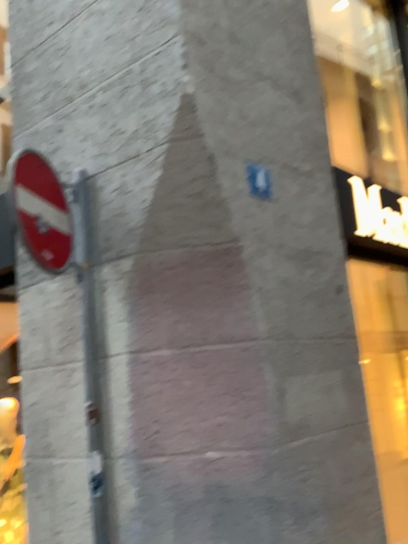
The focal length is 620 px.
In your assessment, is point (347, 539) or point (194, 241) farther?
point (347, 539)

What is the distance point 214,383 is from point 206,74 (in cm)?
140

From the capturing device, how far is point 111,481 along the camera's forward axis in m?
2.74

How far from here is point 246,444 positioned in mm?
2648

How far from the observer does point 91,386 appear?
9.43ft

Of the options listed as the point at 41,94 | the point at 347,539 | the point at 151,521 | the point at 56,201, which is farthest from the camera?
the point at 41,94

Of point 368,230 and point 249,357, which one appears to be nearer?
point 249,357

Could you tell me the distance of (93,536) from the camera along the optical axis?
2.78 metres

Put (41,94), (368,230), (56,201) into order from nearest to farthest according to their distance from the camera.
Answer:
1. (56,201)
2. (41,94)
3. (368,230)

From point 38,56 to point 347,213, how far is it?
2.06 metres

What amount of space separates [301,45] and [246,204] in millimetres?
1364

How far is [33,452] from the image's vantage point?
3151 mm

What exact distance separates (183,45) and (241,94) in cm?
45

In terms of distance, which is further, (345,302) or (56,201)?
(345,302)

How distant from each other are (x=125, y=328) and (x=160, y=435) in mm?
485

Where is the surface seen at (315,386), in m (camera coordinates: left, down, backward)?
(-0.56, 0.57, -3.11)

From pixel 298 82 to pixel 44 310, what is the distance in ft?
6.29

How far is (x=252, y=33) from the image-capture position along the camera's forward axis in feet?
10.7

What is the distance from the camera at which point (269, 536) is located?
2.59 metres

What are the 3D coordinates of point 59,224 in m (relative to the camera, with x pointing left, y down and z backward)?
(0.65, -0.21, -2.79)

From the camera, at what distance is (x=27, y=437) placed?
3.20 meters

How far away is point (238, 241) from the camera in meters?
2.77

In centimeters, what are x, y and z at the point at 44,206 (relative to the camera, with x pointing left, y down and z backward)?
(69, -28, -271)
